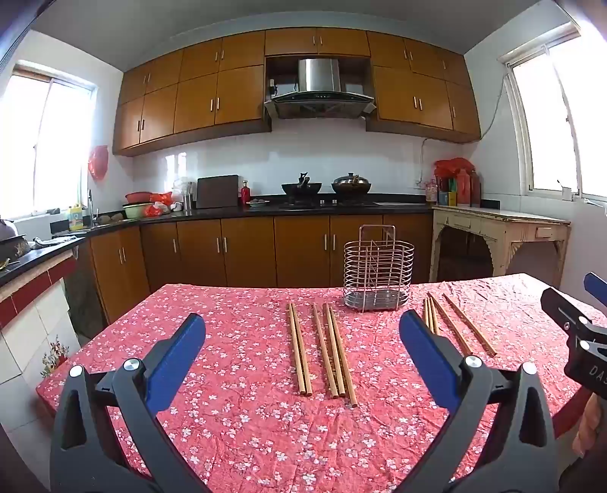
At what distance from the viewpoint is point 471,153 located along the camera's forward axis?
1.836 meters

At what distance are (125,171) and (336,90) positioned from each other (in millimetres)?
2319

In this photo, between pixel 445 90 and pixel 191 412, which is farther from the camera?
pixel 445 90

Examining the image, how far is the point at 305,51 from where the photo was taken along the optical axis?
1.487m

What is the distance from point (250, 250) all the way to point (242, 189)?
2.314ft

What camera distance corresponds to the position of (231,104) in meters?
1.598

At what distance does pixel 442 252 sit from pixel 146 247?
2.364 metres

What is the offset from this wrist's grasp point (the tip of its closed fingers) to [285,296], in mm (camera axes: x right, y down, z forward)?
(-42, 86, 422)

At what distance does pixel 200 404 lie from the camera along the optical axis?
8.72 inches

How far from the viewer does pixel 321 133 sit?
79.04 inches

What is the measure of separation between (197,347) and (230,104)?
1995 millimetres

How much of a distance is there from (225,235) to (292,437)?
61.11 inches

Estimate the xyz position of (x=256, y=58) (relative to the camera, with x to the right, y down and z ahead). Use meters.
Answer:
(-0.396, -1.611, 1.496)

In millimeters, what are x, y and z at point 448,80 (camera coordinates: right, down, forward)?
(1392, -1585, 1489)

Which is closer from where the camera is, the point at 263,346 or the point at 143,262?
the point at 263,346

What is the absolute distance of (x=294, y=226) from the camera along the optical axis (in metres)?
1.602

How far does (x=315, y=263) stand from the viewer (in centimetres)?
166.0

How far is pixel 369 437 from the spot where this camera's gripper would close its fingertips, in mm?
189

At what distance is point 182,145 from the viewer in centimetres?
202.5

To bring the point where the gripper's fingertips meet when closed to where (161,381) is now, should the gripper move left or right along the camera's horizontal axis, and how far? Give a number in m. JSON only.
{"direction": "left", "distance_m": 0.053}

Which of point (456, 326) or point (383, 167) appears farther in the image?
point (383, 167)

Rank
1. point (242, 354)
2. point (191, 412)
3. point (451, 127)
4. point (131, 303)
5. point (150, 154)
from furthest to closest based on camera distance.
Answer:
1. point (150, 154)
2. point (451, 127)
3. point (131, 303)
4. point (242, 354)
5. point (191, 412)

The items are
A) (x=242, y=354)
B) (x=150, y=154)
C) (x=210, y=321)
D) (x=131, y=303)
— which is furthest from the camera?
(x=150, y=154)

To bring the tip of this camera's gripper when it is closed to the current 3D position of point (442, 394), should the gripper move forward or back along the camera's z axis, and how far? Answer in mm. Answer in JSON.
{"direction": "back", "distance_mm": 68}

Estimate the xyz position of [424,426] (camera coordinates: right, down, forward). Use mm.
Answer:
(136, 203, 177)

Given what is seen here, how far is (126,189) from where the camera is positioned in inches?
79.20

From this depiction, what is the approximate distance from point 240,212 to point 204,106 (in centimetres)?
102.3
